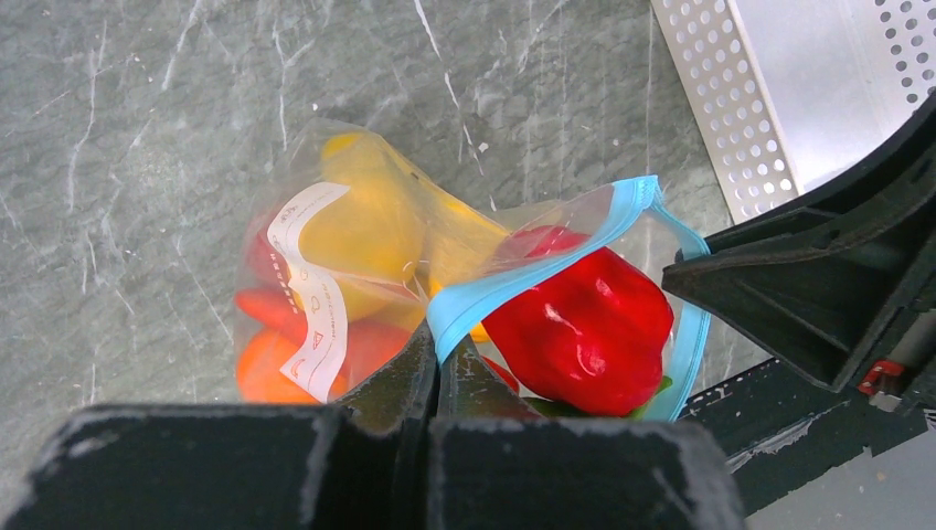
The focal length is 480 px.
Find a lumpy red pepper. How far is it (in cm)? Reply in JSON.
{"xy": [580, 331], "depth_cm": 20.0}
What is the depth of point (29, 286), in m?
0.314
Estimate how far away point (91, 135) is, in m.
0.320
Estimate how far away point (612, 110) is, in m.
0.388
